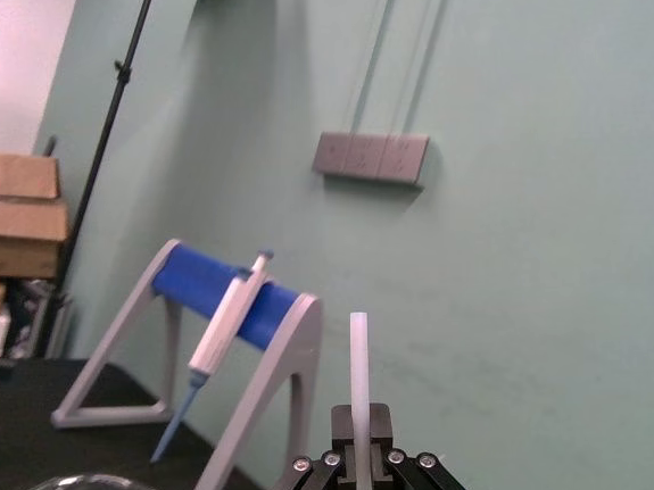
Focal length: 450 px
In terms of distance to the camera, between the point at (117, 339) and the point at (199, 22) the larger belongs to the point at (199, 22).
Between the point at (24, 134) and the point at (538, 307), the object deeper in the scene is the point at (24, 134).
The distance between the lens and the point at (198, 129) is 53.8 inches.
The point at (389, 187) lies at roughly 34.6 inches from the camera.
The range from the camera to the point at (574, 417) is 23.8 inches.
The point at (117, 339) lies at a distance from the point at (199, 22) of about 49.5 inches.
